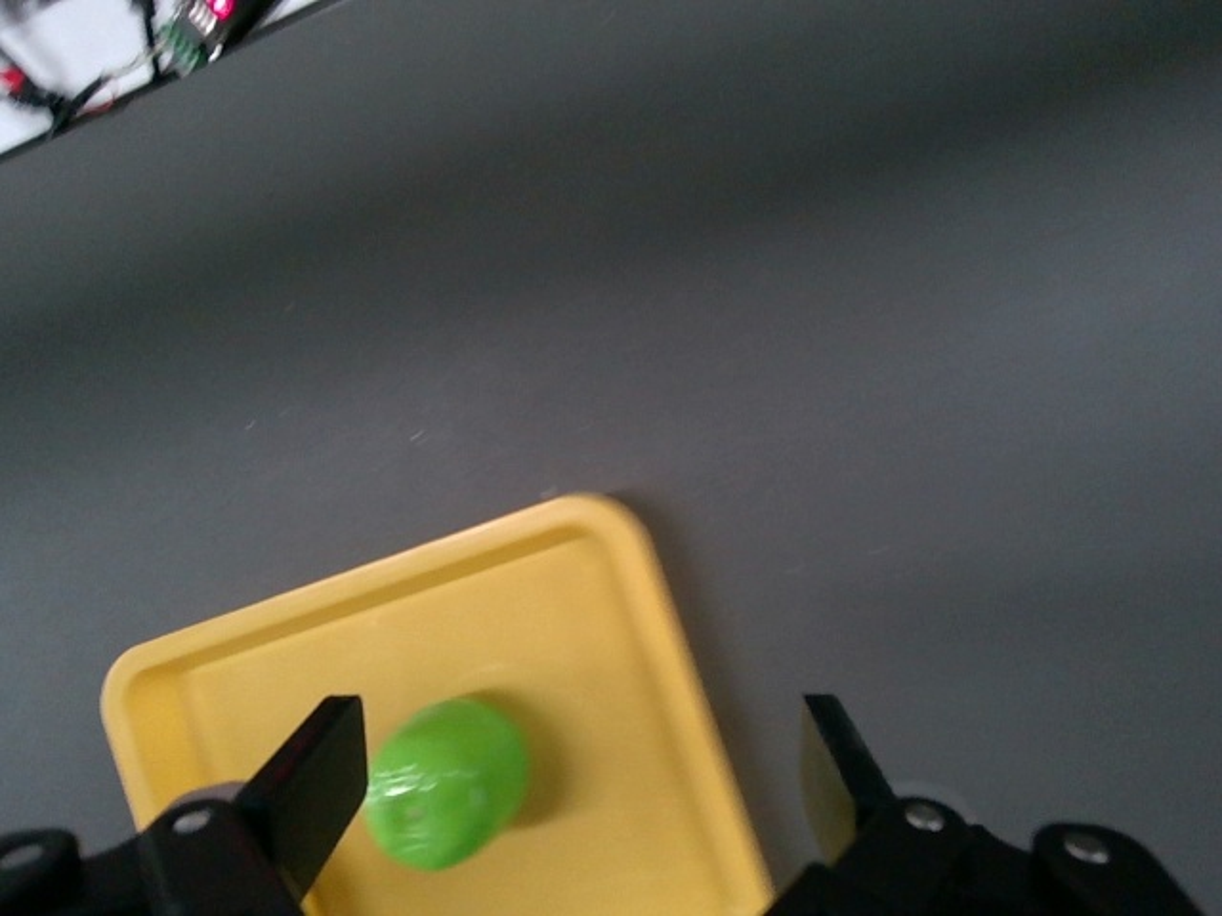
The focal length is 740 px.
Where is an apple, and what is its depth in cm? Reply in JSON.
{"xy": [451, 783], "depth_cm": 32.4}
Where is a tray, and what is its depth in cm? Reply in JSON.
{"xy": [611, 609], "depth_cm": 38.8}
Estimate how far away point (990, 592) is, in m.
0.358
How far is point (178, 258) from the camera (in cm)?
42.8
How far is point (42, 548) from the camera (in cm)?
44.9
